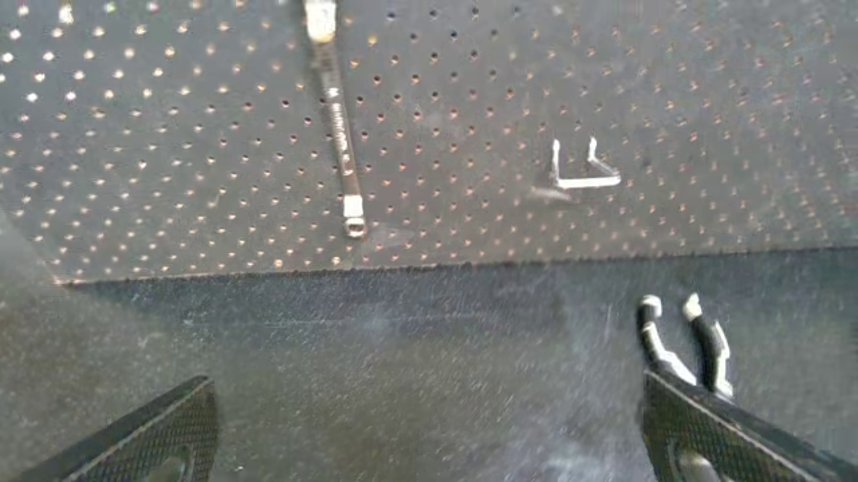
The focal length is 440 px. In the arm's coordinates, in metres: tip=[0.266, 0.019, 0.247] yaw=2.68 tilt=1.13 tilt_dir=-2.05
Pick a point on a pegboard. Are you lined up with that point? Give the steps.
Pegboard: at (170, 176)
Going straight down, the gripper lands: below the picture
Error right in the picture ~ -0.201 m
Error up in the picture ~ 0.200 m
Picture right, in the arm's axes = (cos(yaw), sin(yaw)) = (cos(2.68), sin(2.68)) = (-0.895, 0.445)
Picture up, in the arm's axes = (-sin(yaw), cos(yaw)) = (-0.445, -0.895)
Move = error right * picture right + error up * picture up = -0.201 * (-0.895, 0.445) + 0.200 * (-0.445, -0.895) = (0.091, -0.268) m
Goal = tip + move = (0.266, 0.019) + (0.091, -0.268) = (0.357, -0.249) m
Distance to move = sqrt(0.091**2 + (-0.268)**2) = 0.283 m
Lined up (within 0.02 m)? 0.283 >= 0.02, so no
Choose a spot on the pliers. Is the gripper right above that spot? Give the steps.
Pliers: at (711, 336)
Going straight down, the gripper lands: below the picture
Error right in the picture ~ 0.219 m
Error up in the picture ~ 0.130 m
Picture right, in the arm's axes = (cos(yaw), sin(yaw)) = (cos(2.68), sin(2.68)) = (-0.895, 0.445)
Picture up, in the arm's axes = (-sin(yaw), cos(yaw)) = (-0.445, -0.895)
Move = error right * picture right + error up * picture up = 0.219 * (-0.895, 0.445) + 0.130 * (-0.445, -0.895) = (-0.254, -0.019) m
Goal = tip + move = (0.266, 0.019) + (-0.254, -0.019) = (0.012, 0.000) m
Distance to move = sqrt((-0.254)**2 + (-0.019)**2) = 0.255 m
Lined up (within 0.02 m)? 0.255 >= 0.02, so no
